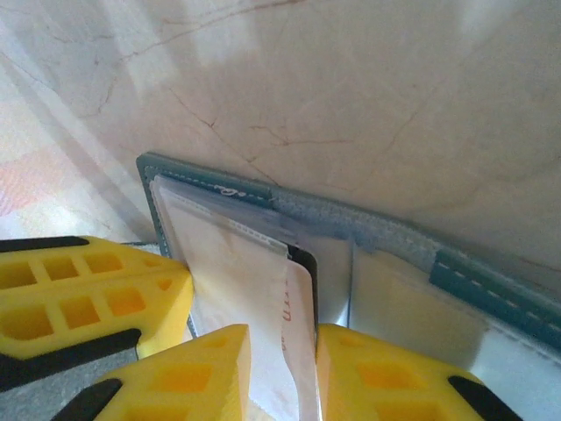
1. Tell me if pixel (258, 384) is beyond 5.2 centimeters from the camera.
yes
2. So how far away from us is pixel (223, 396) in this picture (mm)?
59
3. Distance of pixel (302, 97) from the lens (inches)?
2.9
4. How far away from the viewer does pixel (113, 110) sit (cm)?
11.8
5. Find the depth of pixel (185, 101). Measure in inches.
3.7
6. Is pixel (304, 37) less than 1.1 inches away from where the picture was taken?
no
